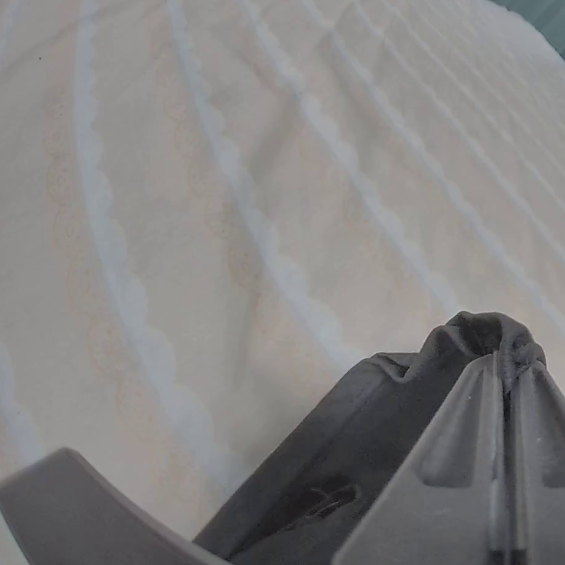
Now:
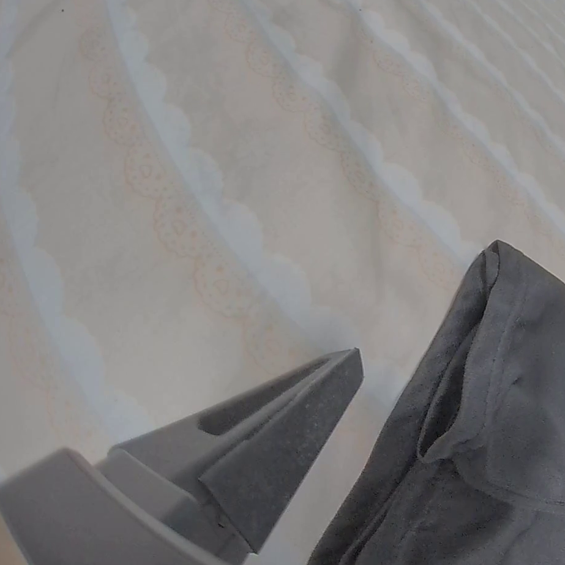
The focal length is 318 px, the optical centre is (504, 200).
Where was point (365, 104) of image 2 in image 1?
[274, 192]
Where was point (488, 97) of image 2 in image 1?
[414, 189]
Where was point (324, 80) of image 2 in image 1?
[240, 165]
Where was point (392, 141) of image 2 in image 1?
[292, 232]
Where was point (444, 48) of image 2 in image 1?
[379, 136]
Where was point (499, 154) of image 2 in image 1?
[411, 251]
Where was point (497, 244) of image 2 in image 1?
[379, 350]
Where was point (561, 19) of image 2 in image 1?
[529, 105]
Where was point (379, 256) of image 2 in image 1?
[249, 349]
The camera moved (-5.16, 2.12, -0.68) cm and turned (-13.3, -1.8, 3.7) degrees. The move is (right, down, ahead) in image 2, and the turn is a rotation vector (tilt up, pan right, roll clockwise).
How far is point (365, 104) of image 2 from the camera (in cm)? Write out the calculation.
In image 1: (274, 192)
Lens distortion: too large to triangulate
Depth ≈ 16.8 cm
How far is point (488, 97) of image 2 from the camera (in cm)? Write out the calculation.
In image 1: (414, 189)
Lens distortion: small
With the camera's turn undone = (414, 189) rotated by (13.3, 1.8, -3.7) degrees = (419, 119)
Shift in x = 419 - 488 = -69 px
Pixels from centre = 419 - 504 = -85 px
Depth = (focal length × move right - pixels from centre × move ahead) / shift = (318 × (-5.16) - (-85) × (-0.68)) / (-69) = (-1640.88 - 57.8) / (-69) = -1698.68 / (-69) = 24.6 cm
